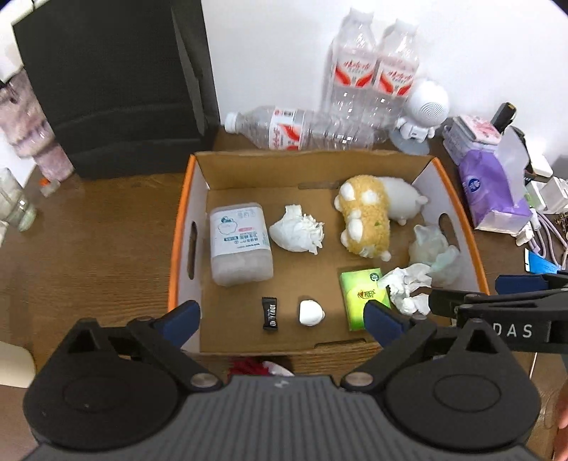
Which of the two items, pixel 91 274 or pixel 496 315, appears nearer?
pixel 496 315

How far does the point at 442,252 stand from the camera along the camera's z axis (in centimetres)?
26.3

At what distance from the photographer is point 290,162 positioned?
0.322 metres

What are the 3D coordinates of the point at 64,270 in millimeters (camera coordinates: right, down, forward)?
(-328, 49, 294)

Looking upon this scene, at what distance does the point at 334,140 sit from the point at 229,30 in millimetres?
226

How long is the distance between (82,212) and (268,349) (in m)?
0.360

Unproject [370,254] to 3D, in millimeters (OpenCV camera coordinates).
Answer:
(99, 18, 287)

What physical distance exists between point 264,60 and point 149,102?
185 millimetres

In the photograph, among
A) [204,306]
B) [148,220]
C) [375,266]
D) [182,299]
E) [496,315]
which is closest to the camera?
[496,315]

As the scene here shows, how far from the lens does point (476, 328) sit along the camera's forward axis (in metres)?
0.073

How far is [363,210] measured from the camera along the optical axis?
287 millimetres

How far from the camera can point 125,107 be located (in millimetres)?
268

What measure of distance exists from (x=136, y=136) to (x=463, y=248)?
456 millimetres

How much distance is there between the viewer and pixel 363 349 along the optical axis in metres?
0.265

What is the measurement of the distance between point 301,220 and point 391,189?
0.395 feet

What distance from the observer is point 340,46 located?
28.1 cm

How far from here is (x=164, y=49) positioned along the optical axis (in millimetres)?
207

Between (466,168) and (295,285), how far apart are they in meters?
0.356

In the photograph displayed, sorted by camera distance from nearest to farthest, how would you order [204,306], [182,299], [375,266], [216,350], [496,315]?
[496,315] < [182,299] < [216,350] < [204,306] < [375,266]

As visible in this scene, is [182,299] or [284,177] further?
[284,177]

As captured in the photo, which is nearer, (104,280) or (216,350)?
(216,350)

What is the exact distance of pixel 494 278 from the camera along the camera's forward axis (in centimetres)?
30.7

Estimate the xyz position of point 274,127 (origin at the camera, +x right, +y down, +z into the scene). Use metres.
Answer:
(-0.012, -0.156, 0.351)
